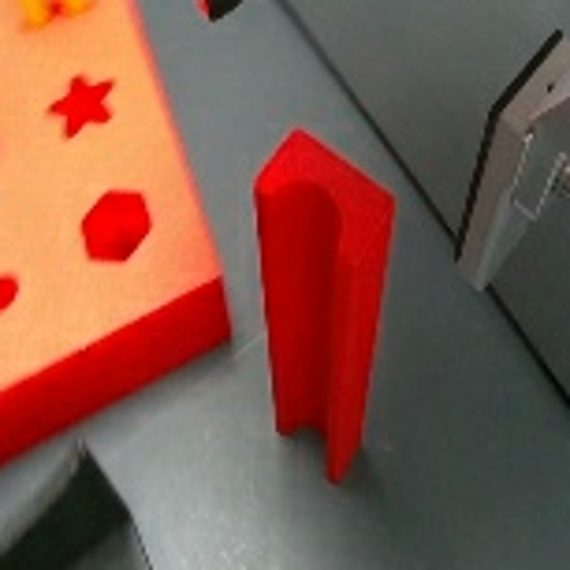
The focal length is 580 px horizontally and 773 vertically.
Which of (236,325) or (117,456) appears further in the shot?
(236,325)

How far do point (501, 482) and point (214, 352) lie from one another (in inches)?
6.16

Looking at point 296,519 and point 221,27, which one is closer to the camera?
point 296,519

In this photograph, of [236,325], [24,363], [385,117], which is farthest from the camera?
[385,117]

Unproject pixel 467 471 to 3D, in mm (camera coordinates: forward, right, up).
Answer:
(292, 91, -69)

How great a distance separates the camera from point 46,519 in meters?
0.236

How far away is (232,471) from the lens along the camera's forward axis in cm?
29.8

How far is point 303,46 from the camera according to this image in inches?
16.32

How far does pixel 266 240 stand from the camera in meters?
0.190

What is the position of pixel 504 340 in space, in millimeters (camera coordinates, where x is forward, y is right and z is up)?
(318, 122, -23)

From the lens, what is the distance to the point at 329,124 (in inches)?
15.15

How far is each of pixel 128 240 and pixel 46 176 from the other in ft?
0.165

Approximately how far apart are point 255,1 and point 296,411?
0.845ft

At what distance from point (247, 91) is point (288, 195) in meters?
0.236

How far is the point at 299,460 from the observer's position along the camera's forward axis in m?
0.298

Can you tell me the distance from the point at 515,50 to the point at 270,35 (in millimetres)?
184

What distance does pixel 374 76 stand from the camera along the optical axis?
37.2 centimetres

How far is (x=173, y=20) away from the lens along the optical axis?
1.413ft

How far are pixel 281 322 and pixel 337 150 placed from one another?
0.562ft

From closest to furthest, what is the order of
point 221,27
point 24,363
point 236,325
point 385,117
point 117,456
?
1. point 24,363
2. point 117,456
3. point 236,325
4. point 385,117
5. point 221,27

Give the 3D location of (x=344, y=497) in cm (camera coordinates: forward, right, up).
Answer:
(29.1, 2.9, -7.7)

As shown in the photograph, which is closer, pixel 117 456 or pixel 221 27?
pixel 117 456

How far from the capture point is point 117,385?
0.997ft
